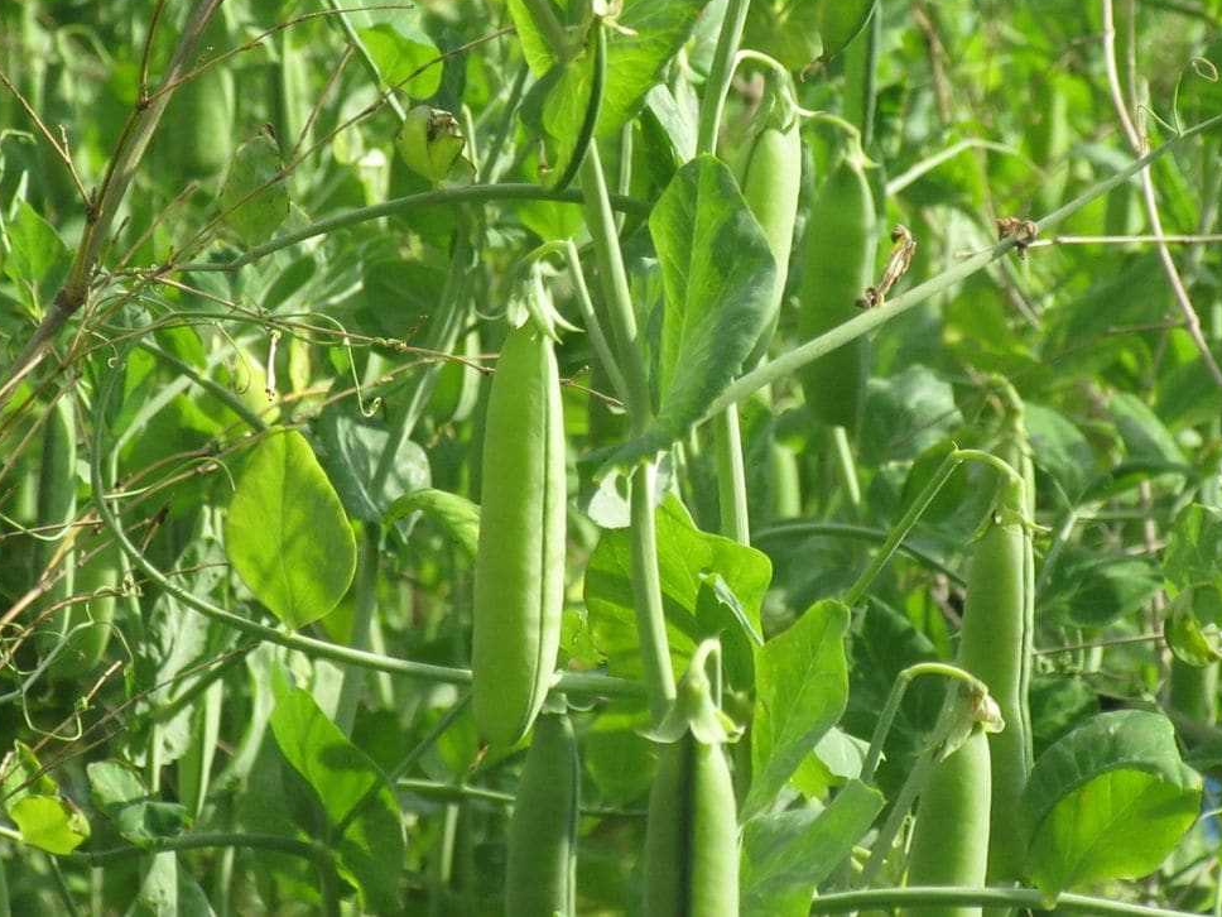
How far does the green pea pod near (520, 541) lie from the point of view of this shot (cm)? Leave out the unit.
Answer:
48.1
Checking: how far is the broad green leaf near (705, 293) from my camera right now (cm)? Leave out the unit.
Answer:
49.8
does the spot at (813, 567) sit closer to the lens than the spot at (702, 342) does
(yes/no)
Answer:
no
